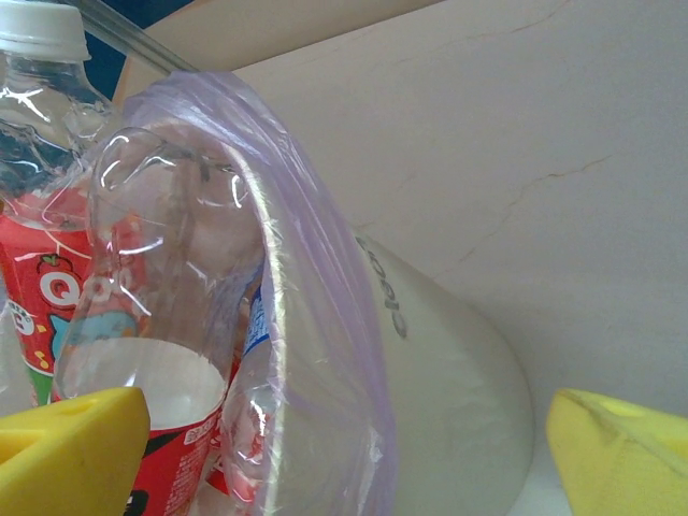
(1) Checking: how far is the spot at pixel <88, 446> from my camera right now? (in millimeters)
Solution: Roughly 75 millimeters
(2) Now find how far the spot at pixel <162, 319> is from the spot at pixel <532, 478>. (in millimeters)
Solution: Roughly 298 millimeters
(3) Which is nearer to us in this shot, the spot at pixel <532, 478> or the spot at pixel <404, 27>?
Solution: The spot at pixel <532, 478>
